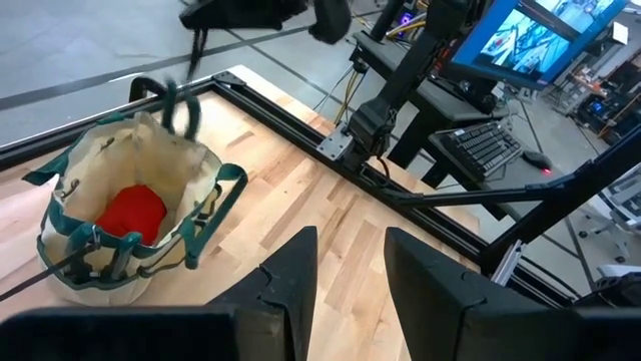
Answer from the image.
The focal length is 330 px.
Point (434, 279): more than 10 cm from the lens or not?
No.
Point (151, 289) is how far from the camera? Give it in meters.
0.49
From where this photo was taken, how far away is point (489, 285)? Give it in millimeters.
67
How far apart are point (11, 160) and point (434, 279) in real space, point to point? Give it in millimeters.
687
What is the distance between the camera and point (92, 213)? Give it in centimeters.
35
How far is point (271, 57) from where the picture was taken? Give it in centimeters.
313
